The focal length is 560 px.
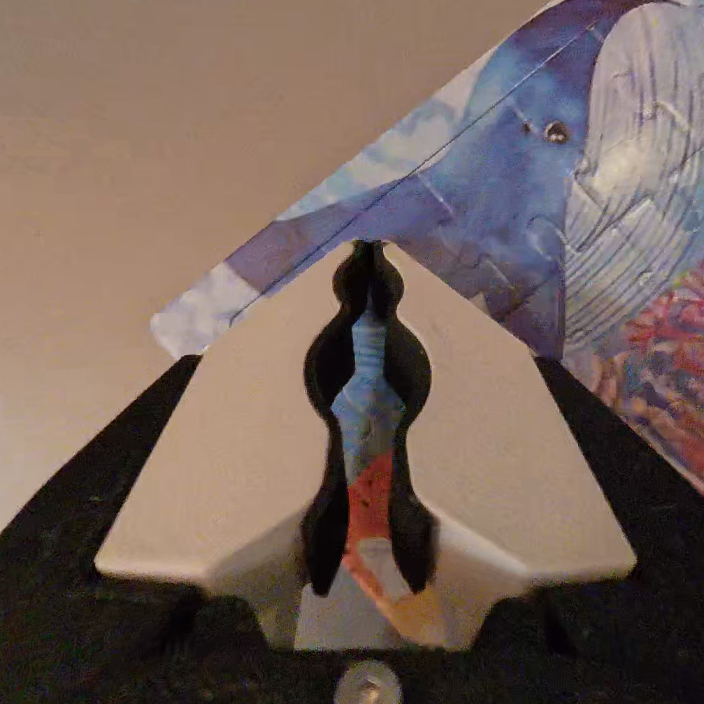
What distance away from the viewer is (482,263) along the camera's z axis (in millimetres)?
153

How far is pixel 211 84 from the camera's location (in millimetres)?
155

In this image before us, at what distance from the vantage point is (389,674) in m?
0.054

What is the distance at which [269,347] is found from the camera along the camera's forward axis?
101mm

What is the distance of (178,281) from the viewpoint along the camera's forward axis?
6.03 inches

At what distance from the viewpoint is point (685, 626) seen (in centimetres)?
6.0

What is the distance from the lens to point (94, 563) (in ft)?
0.226

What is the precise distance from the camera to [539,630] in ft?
0.198

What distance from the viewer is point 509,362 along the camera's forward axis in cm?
9.6
